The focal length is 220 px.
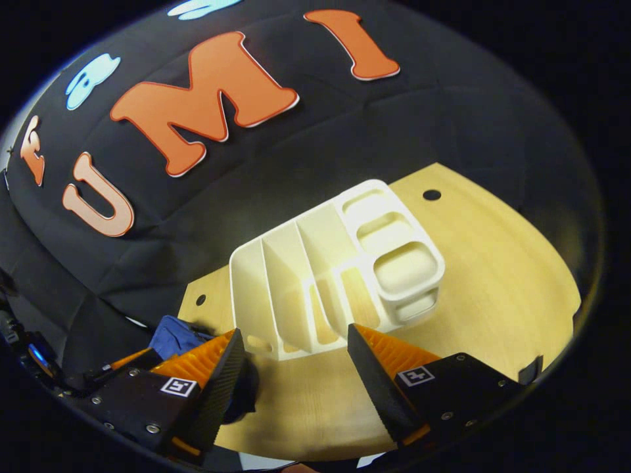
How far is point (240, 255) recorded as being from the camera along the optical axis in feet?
1.34

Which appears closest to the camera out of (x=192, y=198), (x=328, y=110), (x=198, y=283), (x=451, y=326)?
(x=451, y=326)

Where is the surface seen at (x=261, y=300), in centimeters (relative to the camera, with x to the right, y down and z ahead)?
(-11.3, 15.8, 42.5)

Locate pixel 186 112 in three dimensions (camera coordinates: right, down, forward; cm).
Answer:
(-25.0, -29.8, 30.1)

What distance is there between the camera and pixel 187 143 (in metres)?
0.35

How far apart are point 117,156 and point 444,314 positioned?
0.79m

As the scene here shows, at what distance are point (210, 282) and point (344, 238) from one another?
0.56m

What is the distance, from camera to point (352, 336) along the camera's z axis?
0.13 meters

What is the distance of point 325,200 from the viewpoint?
56.4 cm

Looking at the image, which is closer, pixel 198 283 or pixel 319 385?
pixel 319 385

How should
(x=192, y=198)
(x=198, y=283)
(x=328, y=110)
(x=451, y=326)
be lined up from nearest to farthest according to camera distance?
(x=451, y=326) < (x=328, y=110) < (x=192, y=198) < (x=198, y=283)

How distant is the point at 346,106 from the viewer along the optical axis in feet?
1.23

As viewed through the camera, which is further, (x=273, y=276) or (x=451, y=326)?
(x=273, y=276)

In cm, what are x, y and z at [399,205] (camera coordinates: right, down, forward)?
(12.9, -5.3, 30.0)

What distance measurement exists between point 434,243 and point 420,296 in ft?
0.64

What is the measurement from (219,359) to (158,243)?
663 mm

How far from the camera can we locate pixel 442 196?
45.9 cm

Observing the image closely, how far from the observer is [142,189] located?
1.307 ft

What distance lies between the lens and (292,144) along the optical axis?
42.5 cm

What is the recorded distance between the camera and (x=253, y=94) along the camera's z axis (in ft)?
1.03

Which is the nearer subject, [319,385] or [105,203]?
[319,385]

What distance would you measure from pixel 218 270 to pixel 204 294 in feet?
0.39

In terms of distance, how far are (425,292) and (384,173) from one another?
16.27 inches
